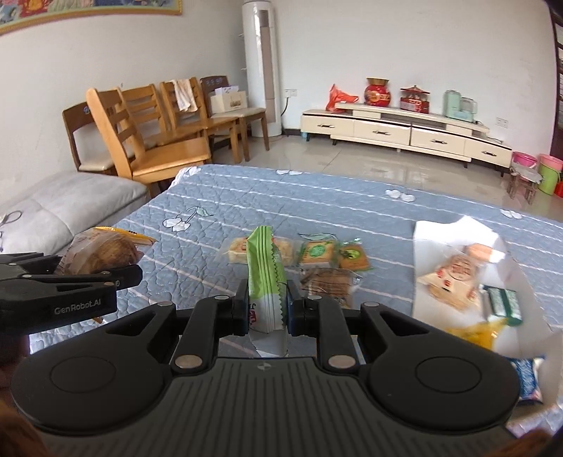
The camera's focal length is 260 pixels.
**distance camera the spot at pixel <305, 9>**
The depth is 2.178 m.

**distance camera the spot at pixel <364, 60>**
The depth is 2.249 m.

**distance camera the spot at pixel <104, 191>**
The depth is 0.819 m.

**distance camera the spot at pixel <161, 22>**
The depth is 1.659 m.

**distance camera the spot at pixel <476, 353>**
The depth is 0.049 m.

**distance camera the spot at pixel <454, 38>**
The depth is 1.627 m.

